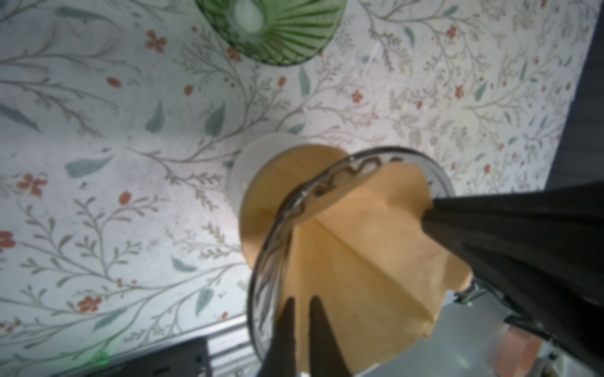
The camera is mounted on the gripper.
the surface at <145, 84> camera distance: 16.6 cm
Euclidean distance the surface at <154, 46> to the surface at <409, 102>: 27.8 cm
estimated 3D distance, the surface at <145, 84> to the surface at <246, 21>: 9.7 cm
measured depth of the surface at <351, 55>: 22.8 cm
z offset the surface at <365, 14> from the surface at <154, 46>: 6.1 cm
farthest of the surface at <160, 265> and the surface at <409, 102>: the surface at <409, 102>
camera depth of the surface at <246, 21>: 18.2 cm
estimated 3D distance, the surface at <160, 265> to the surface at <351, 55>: 27.9 cm
